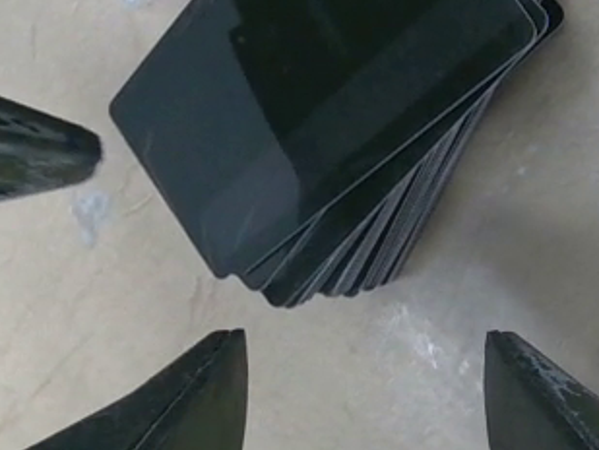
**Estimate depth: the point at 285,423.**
Looking through the camera, the point at 285,423 is about 225 mm away.

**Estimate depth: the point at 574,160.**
Looking through the camera, the point at 574,160 is about 178 mm away.

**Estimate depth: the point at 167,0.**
Looking through the camera, the point at 167,0 is about 238 mm away.

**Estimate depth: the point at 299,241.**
Looking through the camera, the point at 299,241 is about 182 mm away.

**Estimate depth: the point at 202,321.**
Looking through the camera, the point at 202,321 is about 238 mm away.

